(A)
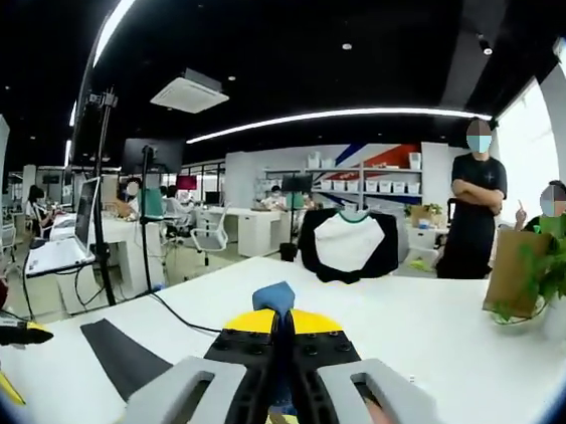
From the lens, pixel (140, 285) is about 5.5 feet away.
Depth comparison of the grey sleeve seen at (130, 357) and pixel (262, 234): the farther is pixel (262, 234).
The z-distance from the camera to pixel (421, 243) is 6.8 feet.
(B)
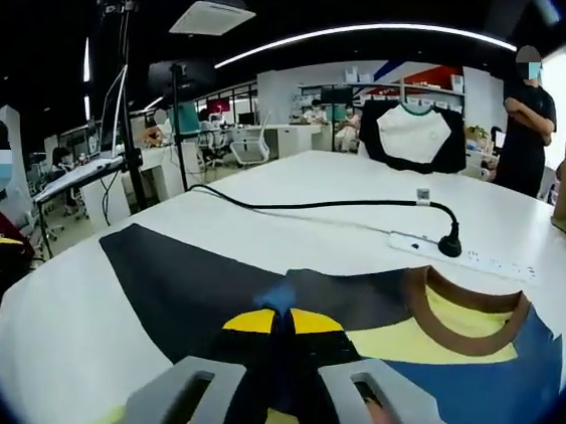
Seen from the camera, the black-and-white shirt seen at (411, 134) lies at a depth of 2.3 feet.
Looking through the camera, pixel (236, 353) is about 0.2 feet away.
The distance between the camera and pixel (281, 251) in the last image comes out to 0.8 feet.
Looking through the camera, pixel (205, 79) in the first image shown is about 7.5 feet away.
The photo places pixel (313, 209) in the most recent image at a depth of 1.2 feet.
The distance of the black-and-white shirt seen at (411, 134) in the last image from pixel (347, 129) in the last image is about 10.8 feet.
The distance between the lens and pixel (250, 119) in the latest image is 20.6 feet.
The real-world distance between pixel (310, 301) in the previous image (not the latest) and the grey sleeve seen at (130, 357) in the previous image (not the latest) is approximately 1.6 feet.
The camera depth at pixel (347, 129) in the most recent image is 12.0 feet.
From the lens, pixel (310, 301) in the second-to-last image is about 1.9 feet away.
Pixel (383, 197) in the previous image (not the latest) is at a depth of 14.2 feet.
